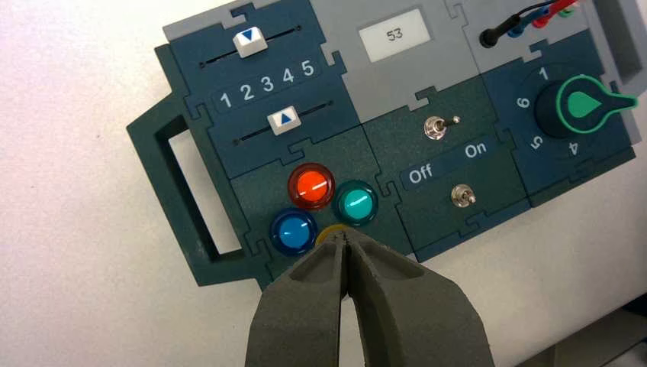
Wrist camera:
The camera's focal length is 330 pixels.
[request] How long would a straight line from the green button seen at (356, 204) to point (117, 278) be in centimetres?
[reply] 23.3
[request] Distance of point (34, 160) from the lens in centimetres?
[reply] 28.8
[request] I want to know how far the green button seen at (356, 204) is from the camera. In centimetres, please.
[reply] 22.5
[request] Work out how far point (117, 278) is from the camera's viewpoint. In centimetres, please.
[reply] 29.8
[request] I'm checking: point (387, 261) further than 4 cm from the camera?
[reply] Yep.
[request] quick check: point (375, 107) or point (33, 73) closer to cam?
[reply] point (375, 107)
